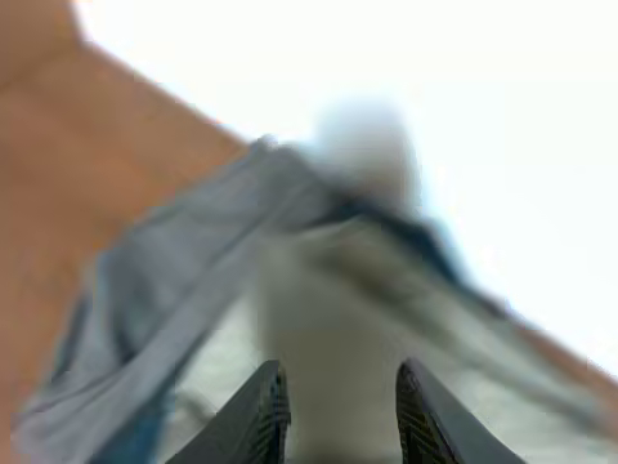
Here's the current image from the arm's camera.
Taken left-right from the claw, the fabric at <166, 281> is located 12.0 cm to the left.
